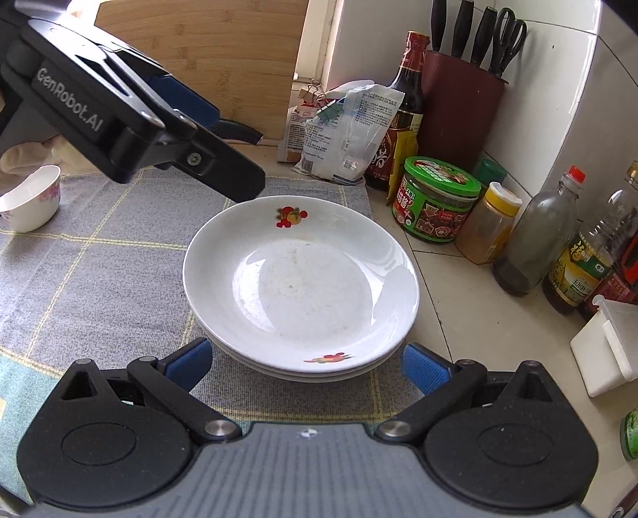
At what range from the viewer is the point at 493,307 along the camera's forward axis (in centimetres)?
28.9

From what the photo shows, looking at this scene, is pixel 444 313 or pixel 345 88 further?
pixel 345 88

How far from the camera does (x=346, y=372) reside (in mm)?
153

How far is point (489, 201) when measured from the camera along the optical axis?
0.975 feet

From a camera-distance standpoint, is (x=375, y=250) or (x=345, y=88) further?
(x=345, y=88)

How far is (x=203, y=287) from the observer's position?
205 millimetres

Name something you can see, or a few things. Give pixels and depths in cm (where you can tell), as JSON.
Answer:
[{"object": "grey cloth", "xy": [99, 262], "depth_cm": 24.6}, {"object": "small white bowl", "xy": [29, 199]}]

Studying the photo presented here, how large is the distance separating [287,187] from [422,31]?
1.146 ft

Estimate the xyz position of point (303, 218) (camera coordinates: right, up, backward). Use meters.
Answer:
(-0.005, 0.053, -0.283)

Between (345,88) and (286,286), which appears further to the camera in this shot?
(345,88)

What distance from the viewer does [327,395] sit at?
199 millimetres

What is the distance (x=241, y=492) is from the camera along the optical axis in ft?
0.127

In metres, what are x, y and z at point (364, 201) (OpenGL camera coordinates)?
(0.071, 0.092, -0.366)

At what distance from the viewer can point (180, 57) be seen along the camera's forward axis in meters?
0.307

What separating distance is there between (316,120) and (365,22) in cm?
19.9

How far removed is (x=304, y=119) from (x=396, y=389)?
37.7 centimetres

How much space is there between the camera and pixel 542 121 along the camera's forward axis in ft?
0.811

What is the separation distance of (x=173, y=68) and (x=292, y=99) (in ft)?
0.625
